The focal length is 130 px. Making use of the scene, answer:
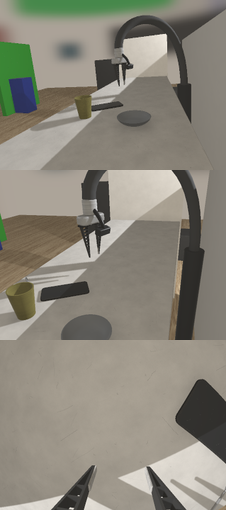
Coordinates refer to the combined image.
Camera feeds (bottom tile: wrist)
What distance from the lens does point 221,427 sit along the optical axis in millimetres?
154

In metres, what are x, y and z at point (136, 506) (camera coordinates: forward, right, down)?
(0.203, 0.041, 0.145)

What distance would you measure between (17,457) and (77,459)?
5.15 inches

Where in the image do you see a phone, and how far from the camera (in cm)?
(212,422), 15.4 cm

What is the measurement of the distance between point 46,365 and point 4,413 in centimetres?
12.3

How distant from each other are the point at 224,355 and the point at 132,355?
151mm

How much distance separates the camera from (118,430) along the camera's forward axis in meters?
0.177

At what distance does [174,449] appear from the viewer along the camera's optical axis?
176 mm

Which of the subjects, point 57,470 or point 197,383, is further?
point 57,470

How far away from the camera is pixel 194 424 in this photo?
0.158 metres

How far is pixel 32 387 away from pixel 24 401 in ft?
0.086

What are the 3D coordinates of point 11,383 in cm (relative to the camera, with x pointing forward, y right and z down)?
(17.5, -17.5, -7.2)

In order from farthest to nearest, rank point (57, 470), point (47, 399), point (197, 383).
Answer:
point (57, 470)
point (47, 399)
point (197, 383)

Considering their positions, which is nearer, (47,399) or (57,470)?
(47,399)

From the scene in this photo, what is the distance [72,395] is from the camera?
0.565 ft

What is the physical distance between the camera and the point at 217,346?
0.445 feet

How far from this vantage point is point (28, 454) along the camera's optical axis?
0.654 ft

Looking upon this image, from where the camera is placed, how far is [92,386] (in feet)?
0.549
